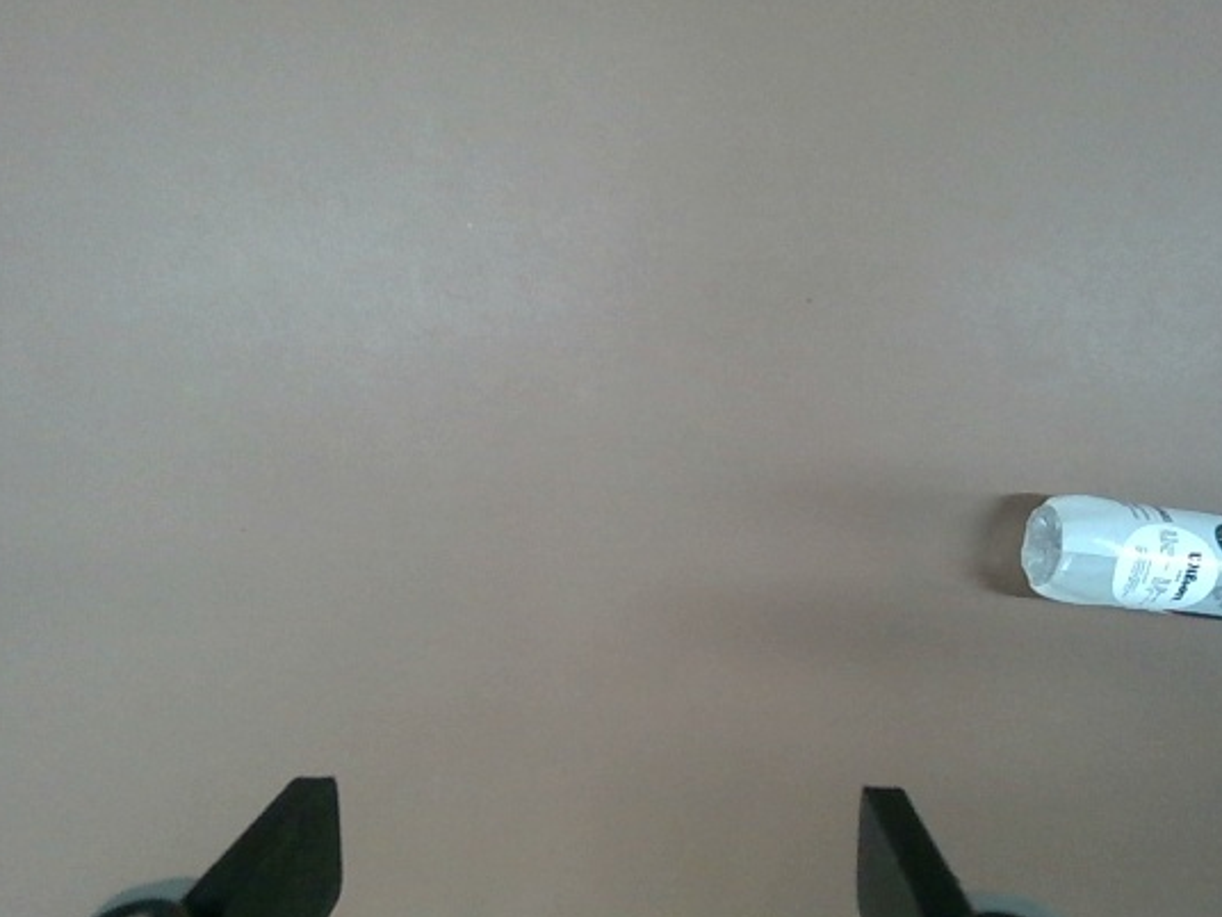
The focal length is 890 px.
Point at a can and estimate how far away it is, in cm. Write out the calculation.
Pixel: (1097, 550)
Endpoints: (1193, 614), (1204, 514)
Size in the image = √((1204 − 1193)² + (614 − 514)²) = 101 px
Actual size ≈ 6.9 cm
Distance from the camera = focal length × actual size / size in the image = 890 × 6.9 / 101 = 60.8 cm
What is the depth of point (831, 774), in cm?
68.1
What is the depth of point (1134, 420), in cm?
64.4
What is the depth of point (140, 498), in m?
0.63
